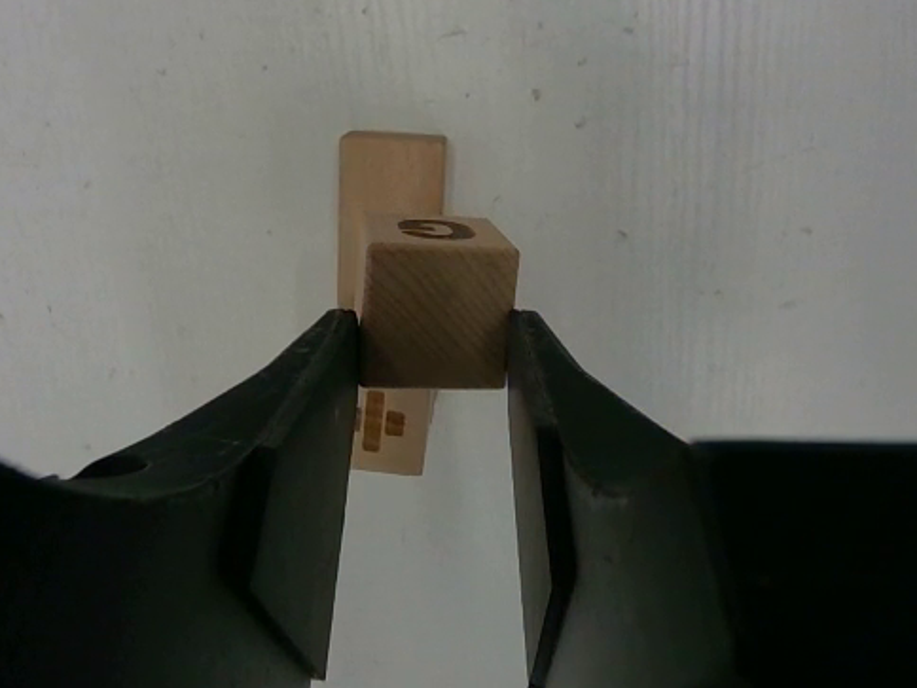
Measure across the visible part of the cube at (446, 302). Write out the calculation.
Actual size ≈ 3.0 cm
Edges: (357, 300), (512, 304)
Apparent size = √((512 − 357)² + (304 − 300)²) = 155 px
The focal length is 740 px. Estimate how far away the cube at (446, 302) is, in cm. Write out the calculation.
Depth = focal length × actual size ÷ apparent size = 740 × 3.0 ÷ 155 = 14.3 cm
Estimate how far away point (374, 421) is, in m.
0.197
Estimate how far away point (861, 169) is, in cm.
22.4
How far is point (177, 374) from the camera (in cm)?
24.4
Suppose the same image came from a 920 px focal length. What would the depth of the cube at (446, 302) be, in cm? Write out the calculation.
Depth = focal length × actual size ÷ apparent size = 920 × 3.0 ÷ 155 = 17.8 cm
